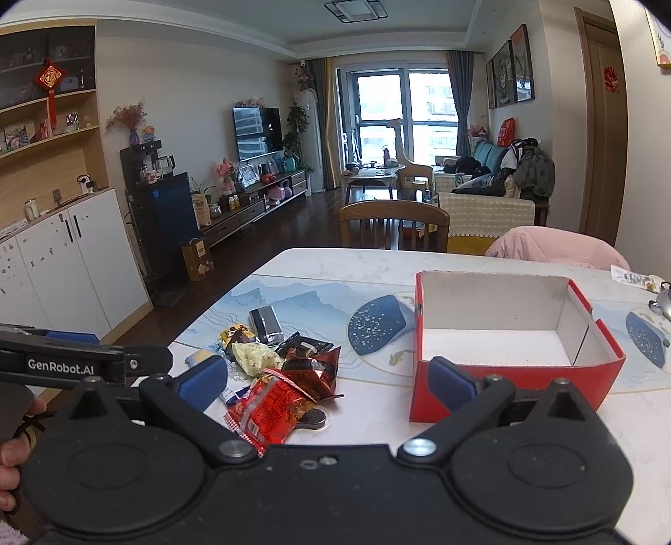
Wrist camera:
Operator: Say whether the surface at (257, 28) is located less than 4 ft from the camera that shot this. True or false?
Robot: false
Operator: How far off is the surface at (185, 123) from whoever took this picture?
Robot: 8.5 ft
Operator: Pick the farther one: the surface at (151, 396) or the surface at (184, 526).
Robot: the surface at (151, 396)
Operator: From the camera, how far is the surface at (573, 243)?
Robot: 2.4 ft
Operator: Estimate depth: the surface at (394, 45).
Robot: 11.0 ft
